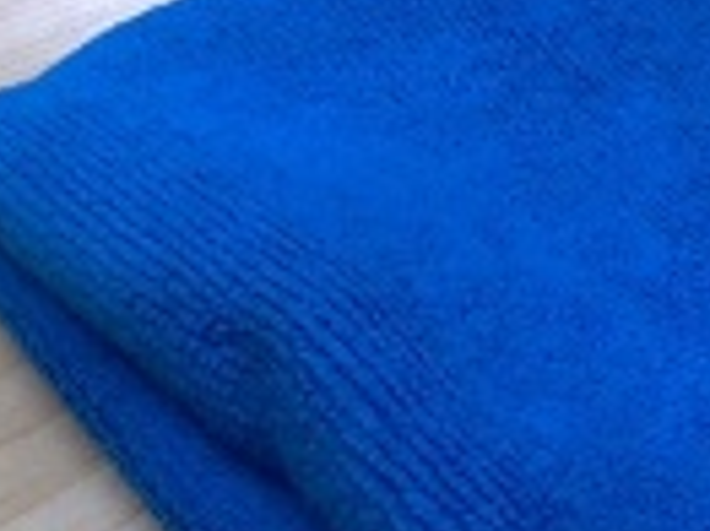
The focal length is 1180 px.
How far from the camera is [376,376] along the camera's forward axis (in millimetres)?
130

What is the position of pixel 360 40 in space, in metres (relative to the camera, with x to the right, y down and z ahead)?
(0.000, -0.032, 0.178)

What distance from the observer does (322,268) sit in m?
0.14

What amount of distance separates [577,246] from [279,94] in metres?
0.05

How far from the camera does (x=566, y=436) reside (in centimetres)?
13.2

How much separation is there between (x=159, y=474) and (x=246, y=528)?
13 millimetres

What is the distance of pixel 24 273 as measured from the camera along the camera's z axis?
15.4cm

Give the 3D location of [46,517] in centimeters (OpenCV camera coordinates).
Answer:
(-3.9, 3.2, 14.4)

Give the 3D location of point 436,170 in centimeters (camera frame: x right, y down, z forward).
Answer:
(1.1, -1.3, 16.6)

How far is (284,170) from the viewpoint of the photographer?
0.15m

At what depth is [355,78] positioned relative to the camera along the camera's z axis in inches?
6.88

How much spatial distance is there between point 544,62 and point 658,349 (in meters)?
0.05

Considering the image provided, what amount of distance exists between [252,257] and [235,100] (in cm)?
3.3

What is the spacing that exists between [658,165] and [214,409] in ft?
0.25

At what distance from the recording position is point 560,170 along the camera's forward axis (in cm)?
17.2

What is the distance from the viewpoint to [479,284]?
14.7 cm

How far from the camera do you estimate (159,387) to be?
0.14m

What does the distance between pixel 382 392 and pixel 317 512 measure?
0.02 meters
